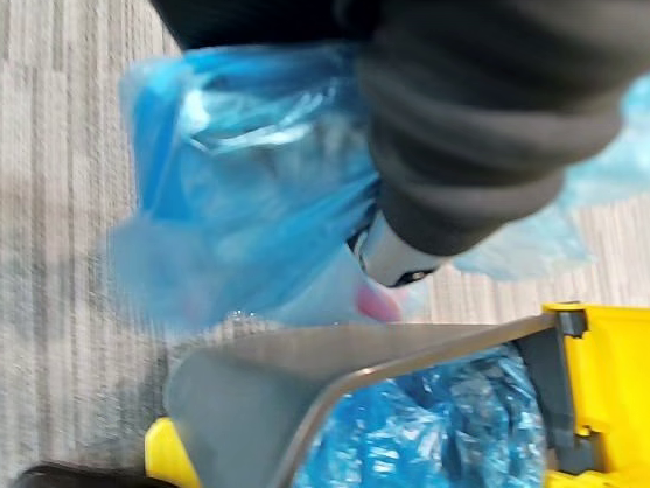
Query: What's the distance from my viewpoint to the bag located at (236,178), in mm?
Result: 94 mm
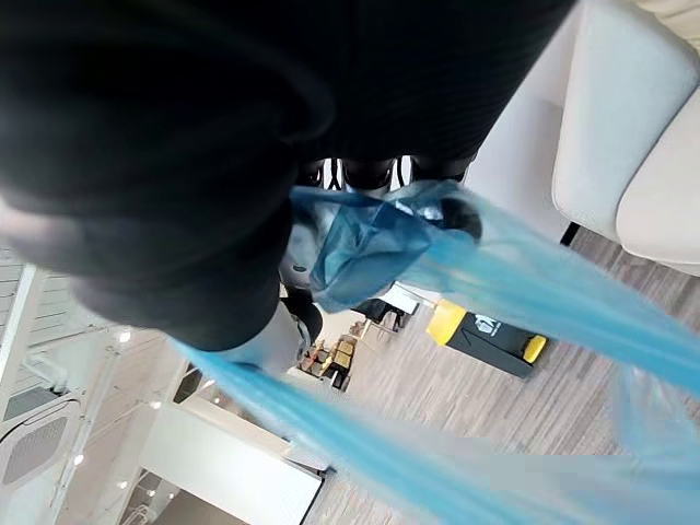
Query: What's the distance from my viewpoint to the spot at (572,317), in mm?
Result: 95 mm
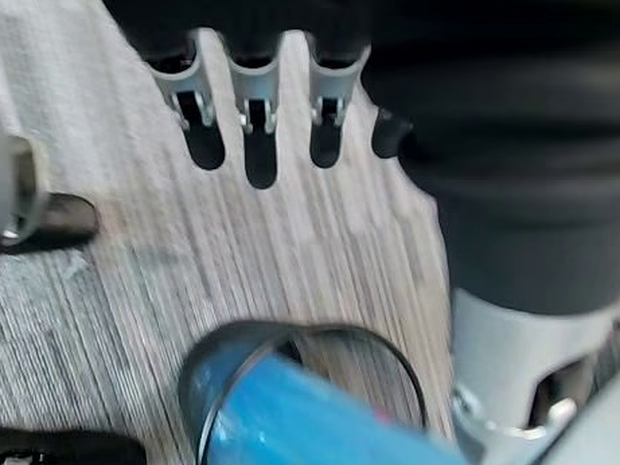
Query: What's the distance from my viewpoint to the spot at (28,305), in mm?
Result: 450 mm
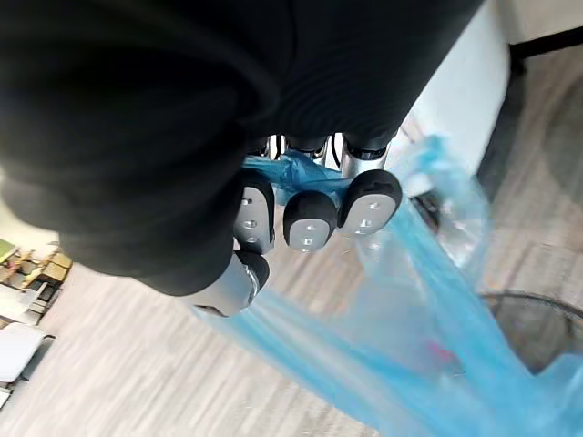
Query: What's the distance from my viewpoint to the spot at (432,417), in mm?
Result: 246 mm
